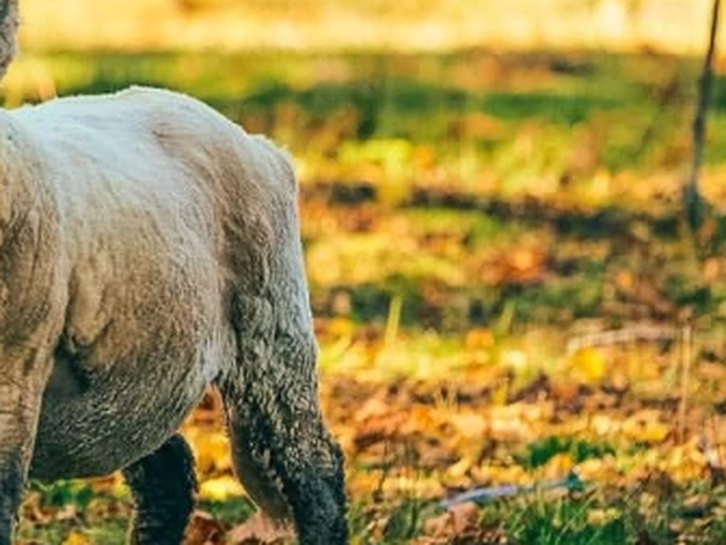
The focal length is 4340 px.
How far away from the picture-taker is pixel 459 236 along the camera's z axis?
24.7 m

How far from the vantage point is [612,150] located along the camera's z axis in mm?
29562

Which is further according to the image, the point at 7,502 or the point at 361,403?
the point at 361,403

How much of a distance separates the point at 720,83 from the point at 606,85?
0.89 meters

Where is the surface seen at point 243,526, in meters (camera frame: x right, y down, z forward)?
(-0.43, 0.91, 15.57)

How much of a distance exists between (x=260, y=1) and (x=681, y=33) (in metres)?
6.41

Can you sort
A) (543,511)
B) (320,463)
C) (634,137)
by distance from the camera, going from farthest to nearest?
1. (634,137)
2. (543,511)
3. (320,463)

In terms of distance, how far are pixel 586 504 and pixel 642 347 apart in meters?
4.75

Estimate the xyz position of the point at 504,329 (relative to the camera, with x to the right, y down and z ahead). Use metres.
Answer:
(0.69, 0.28, 21.03)

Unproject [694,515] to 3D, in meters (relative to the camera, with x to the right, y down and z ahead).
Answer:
(1.23, 0.90, 16.08)

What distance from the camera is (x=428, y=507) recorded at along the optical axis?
632 inches

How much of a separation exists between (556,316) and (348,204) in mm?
4576

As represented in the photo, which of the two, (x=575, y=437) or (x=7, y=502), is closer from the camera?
(x=7, y=502)

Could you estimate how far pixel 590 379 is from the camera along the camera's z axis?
19.6 metres

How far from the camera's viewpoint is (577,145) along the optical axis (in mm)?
29571

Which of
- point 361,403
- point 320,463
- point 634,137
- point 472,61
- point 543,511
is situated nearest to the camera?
point 320,463

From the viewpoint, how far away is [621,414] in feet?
60.9

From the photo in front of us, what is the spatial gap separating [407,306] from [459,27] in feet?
62.9

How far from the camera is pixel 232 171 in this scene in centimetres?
1305

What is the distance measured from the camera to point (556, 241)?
976 inches

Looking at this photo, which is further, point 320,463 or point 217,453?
point 217,453

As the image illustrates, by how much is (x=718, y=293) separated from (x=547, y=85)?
11235 mm

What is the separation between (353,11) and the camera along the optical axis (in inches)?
1715
